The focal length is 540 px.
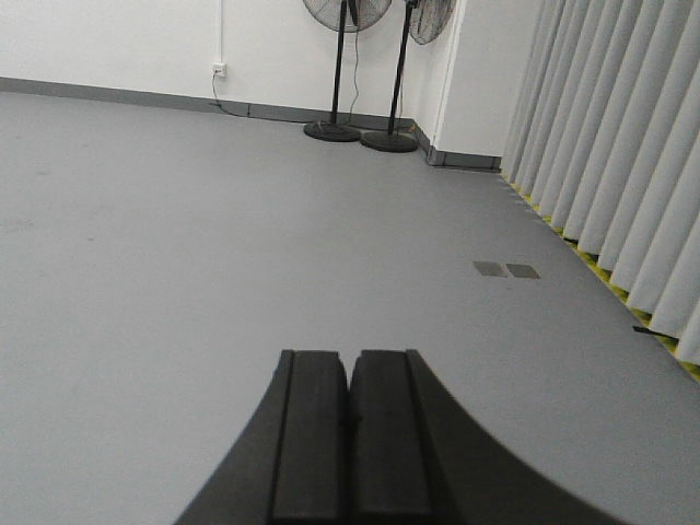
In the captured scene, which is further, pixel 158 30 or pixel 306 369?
pixel 158 30

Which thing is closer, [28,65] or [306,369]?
[306,369]

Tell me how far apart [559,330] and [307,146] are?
2122mm

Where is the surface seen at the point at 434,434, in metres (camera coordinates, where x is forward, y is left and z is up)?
(0.101, -0.016, -0.036)

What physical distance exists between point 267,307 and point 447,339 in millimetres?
595

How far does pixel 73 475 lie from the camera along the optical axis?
114.0 cm

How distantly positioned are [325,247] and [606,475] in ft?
4.207

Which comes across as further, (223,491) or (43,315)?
(43,315)

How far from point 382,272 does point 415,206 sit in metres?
0.760

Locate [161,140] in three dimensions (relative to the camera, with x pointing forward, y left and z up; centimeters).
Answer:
(324.1, 111.3, 61.2)

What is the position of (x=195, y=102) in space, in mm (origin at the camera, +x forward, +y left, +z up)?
(3919, 1101, 1017)

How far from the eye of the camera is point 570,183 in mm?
2470

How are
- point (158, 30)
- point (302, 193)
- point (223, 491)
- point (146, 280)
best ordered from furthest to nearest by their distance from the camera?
point (158, 30) → point (302, 193) → point (146, 280) → point (223, 491)

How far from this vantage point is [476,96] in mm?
3221

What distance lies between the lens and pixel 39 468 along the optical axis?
45.01 inches

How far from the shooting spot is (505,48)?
308.9 cm

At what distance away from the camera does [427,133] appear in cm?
357.9

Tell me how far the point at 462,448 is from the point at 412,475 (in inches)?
0.40

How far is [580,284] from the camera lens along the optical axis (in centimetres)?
216.7

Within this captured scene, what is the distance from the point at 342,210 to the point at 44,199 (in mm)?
1301

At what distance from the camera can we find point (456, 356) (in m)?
1.659

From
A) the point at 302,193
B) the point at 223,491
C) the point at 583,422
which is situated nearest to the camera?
the point at 223,491

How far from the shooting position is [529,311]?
194.5 centimetres
